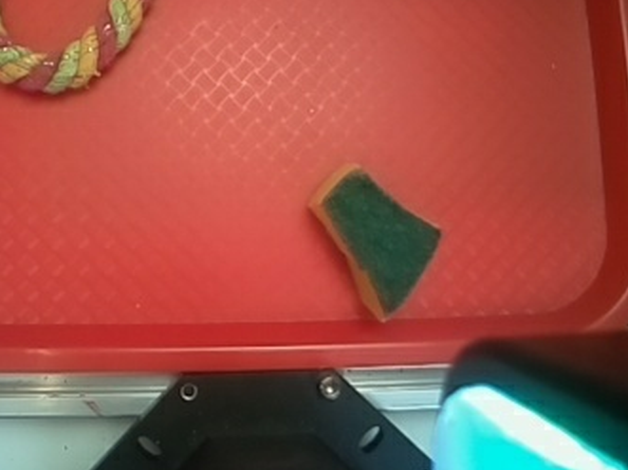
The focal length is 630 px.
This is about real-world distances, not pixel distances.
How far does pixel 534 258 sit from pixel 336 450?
0.12m

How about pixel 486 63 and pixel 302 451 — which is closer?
pixel 302 451

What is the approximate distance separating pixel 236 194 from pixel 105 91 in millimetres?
75

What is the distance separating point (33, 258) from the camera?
10.38 inches

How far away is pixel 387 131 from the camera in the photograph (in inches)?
11.42

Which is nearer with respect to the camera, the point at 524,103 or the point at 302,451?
the point at 302,451

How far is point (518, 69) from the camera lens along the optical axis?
0.988 ft

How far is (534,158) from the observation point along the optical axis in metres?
0.30

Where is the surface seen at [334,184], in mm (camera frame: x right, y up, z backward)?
(9, 21, -267)

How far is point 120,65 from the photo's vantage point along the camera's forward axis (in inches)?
10.57

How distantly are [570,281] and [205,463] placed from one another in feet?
0.60

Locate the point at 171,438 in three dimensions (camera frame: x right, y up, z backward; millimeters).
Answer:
(-58, -85, -260)

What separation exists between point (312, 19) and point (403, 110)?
2.32 inches

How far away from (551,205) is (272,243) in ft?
0.43

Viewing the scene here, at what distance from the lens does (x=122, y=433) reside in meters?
0.27

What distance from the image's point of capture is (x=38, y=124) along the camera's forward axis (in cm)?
26.3

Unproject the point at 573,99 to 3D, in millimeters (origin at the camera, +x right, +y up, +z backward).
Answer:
(122, 63, -307)

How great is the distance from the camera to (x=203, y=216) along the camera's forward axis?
0.28m

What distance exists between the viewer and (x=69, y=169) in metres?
0.27

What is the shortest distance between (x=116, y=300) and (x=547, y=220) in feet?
0.65
